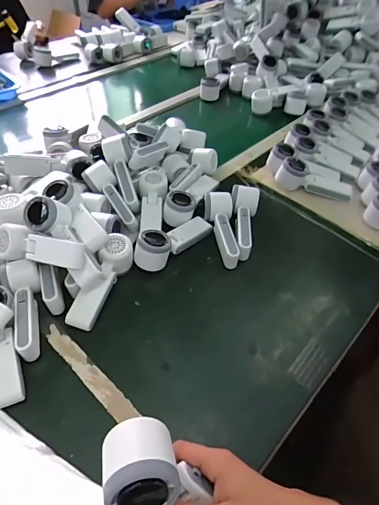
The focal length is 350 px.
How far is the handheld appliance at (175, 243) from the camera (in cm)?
63.7
